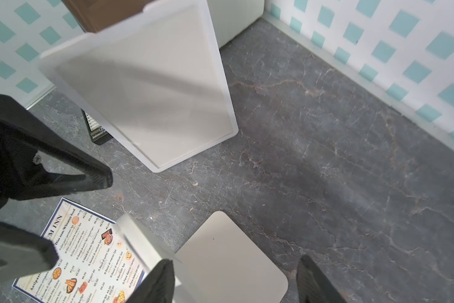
Is the empty white rack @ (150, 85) left or right of the gripper, and by how much?
A: right 0.097 m
B: left 0.097 m
B
how far forward must the claw go to be level with the empty white rack
A: 0.186 m
B: 0.352 m
C: 0.668 m
A
Along the gripper frame's vertical axis, how far is the empty white rack from where the gripper points?
A: down 0.052 m
B: up 0.052 m
B
